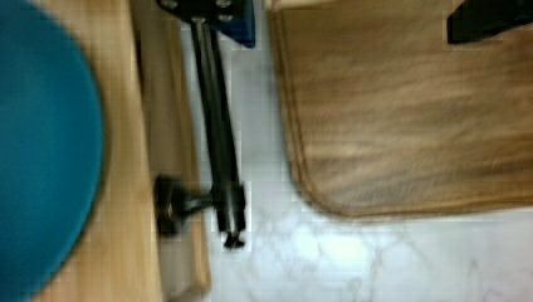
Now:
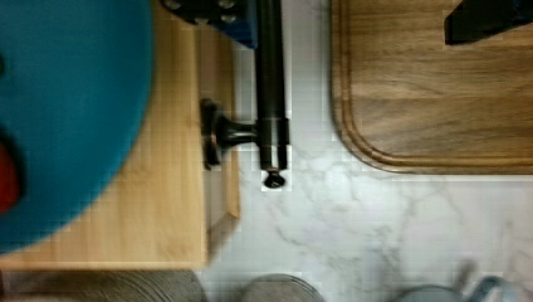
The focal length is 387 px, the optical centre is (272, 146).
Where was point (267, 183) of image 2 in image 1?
[226, 244]
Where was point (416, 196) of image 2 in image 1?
[381, 246]
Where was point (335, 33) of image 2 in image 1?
[283, 101]
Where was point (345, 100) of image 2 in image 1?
[299, 163]
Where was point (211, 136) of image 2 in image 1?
[168, 207]
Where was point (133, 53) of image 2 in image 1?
[85, 138]
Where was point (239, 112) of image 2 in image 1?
[203, 182]
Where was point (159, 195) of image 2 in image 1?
[115, 270]
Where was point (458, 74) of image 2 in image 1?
[399, 127]
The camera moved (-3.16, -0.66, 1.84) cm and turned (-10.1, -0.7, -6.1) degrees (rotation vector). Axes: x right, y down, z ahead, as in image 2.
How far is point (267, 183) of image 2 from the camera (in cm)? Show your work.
In image 1: (226, 244)
Lens distortion: small
Corrected for the turn = (226, 244) rotated by (10.1, 0.7, 6.1) degrees = (226, 169)
Shift in x = 226 - 267 = -41 px
Pixels from centre = 226 - 272 = -46 px
Depth = (focal length × move right - pixels from centre × move ahead) / shift = (387 × (-3.16) - (-46) × 1.84) / (-41) = (-1222.92 - (-84.64)) / (-41) = -1138.28 / (-41) = 27.8 cm
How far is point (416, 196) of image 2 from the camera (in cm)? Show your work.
In image 1: (381, 246)
Lens distortion: small
Corrected for the turn = (381, 246) rotated by (10.1, 0.7, 6.1) degrees = (375, 187)
Shift in x = 375 - 416 = -41 px
Pixels from centre = 375 - 272 = 103 px
Depth = (focal length × move right - pixels from centre × move ahead) / shift = (387 × (-3.16) - 103 × 1.84) / (-41) = (-1222.92 - 189.52) / (-41) = -1412.44 / (-41) = 34.4 cm
